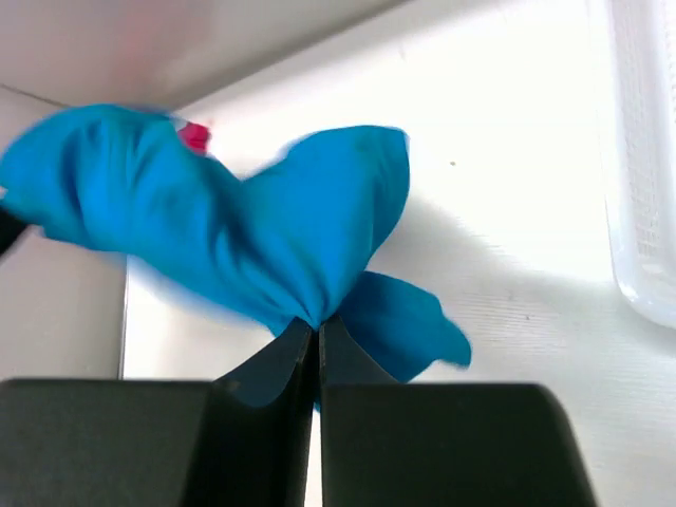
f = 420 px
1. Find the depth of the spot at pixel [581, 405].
Around 36.6 centimetres.
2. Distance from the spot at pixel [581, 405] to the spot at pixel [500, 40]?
Around 37.1 centimetres.
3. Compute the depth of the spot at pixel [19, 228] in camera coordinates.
Around 41.5 centimetres.
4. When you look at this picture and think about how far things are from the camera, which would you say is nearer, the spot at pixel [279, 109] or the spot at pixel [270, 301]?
The spot at pixel [270, 301].
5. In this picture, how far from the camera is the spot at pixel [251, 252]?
Around 15.2 centimetres.
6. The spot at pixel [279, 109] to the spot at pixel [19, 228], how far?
Around 37.4 centimetres.
